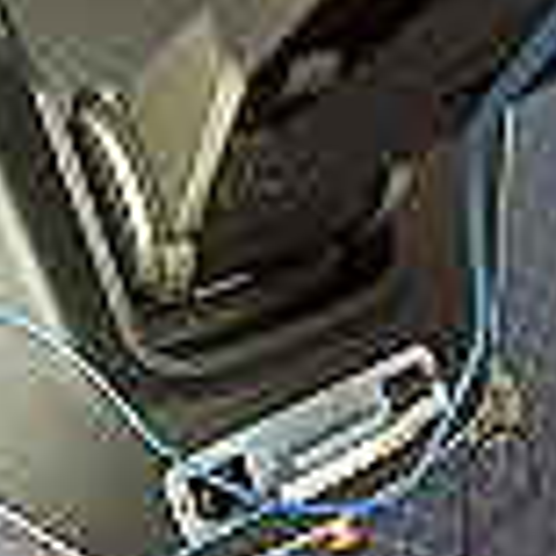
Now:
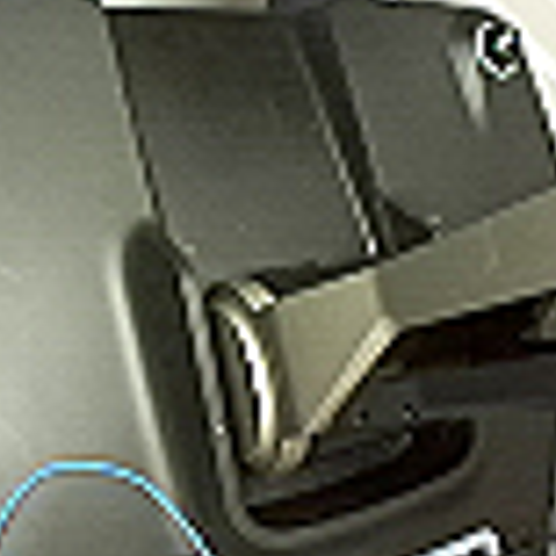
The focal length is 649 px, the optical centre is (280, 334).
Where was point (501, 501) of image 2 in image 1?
[435, 315]
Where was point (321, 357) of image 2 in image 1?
[178, 130]
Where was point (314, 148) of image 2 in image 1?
out of view
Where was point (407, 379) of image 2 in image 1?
[265, 138]
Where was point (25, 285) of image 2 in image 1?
out of view
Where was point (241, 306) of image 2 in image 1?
[97, 107]
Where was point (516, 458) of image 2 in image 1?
[447, 271]
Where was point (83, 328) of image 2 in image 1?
out of view
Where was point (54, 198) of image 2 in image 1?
out of view
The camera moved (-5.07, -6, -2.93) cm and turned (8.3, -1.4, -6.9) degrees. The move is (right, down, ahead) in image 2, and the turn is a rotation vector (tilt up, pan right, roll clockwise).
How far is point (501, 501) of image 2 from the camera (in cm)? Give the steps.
Match in image 1: (435, 315)
Lens distortion: small
Corrected for the turn = (435, 315) rotated by (-8.3, 1.4, 6.9) degrees = (449, 429)
Disparity in y = 429 - 501 = -72 px
Pixels from centre = 429 - 334 = 95 px
Depth = (focal length × move down - pixels from centre × move ahead) / disparity = (649 × (-6) - 95 × (-2.93)) / (-72) = (-3894 - (-278.35)) / (-72) = -3615.65 / (-72) = 50.2 cm
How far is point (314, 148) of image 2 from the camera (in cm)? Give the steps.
Match in image 1: out of view, so can't triangulate
Estimated depth ≈ 54.5 cm
